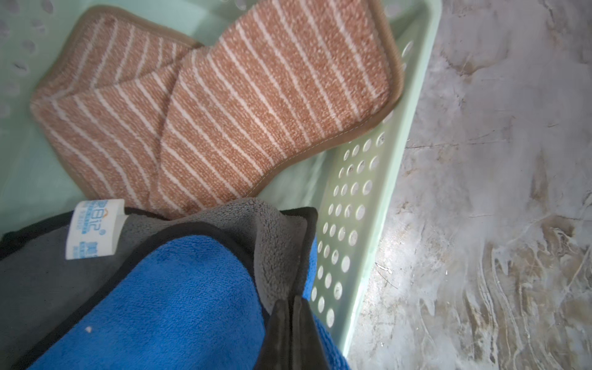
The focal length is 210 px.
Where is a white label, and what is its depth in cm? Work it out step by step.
Pixel: (95, 229)
Edges: (94, 200), (97, 256)
Size in the image = sqrt((97 - 94)^2 + (256 - 200)^2) = 56 px
True size: about 3.6 cm
Depth = focal length * true size / size in the image = 210 * 3.6 / 56 = 13.5 cm
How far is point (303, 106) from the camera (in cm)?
12.9
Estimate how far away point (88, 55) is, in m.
0.146
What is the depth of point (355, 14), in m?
0.101
